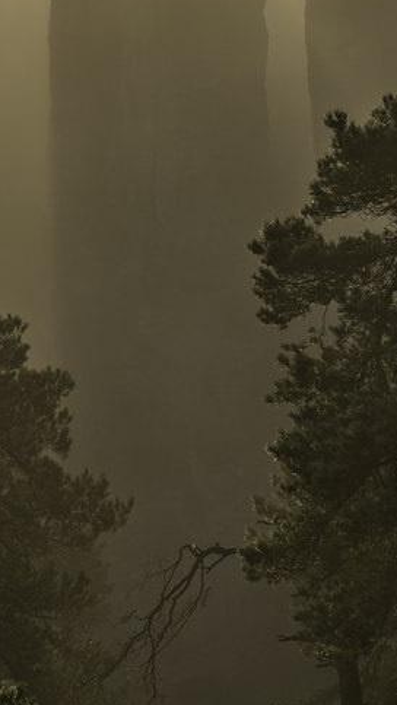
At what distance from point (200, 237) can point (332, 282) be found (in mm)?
59978

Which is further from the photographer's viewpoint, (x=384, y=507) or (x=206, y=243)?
(x=206, y=243)

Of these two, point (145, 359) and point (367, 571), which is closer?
point (367, 571)

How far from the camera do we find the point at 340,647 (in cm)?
1525

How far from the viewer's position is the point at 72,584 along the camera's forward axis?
20.6 m

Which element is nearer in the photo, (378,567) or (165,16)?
(378,567)

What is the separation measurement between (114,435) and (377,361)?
2048 inches

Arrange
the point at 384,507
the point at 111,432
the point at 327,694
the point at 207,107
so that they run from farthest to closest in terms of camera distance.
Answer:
the point at 207,107 > the point at 111,432 > the point at 327,694 > the point at 384,507

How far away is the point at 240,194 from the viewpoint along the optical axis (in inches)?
3075

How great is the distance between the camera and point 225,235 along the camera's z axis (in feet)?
250

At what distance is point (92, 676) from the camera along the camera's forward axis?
21815 mm

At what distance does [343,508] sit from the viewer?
14.6 m

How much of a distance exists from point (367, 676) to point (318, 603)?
773 centimetres

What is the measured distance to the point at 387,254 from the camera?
52.3 feet

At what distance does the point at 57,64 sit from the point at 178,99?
8.06 m

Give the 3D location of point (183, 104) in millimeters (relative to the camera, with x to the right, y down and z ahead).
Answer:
(-932, -15119, 78411)

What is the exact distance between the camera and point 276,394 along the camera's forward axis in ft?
54.8

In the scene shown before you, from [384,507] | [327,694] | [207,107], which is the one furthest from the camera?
[207,107]

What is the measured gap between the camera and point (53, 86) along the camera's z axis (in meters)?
80.0

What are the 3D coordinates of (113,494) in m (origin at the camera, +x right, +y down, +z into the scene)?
(-4.02, 6.67, 59.91)

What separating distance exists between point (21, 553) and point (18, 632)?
1.66 meters

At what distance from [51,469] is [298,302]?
241 inches

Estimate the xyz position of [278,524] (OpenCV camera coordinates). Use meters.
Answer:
(1.00, 2.17, 16.02)
